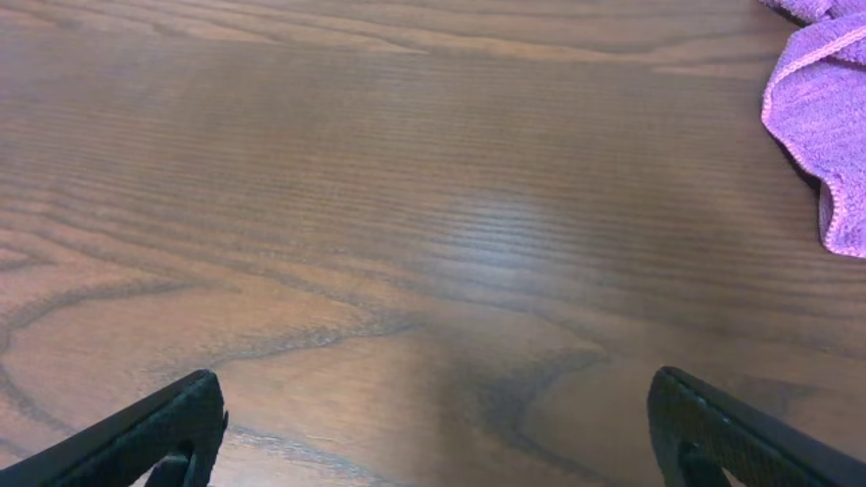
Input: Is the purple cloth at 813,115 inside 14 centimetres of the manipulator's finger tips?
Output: No.
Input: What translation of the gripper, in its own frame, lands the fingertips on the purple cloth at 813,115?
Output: Right by 19.8 centimetres, up by 3.7 centimetres, forward by 16.1 centimetres.
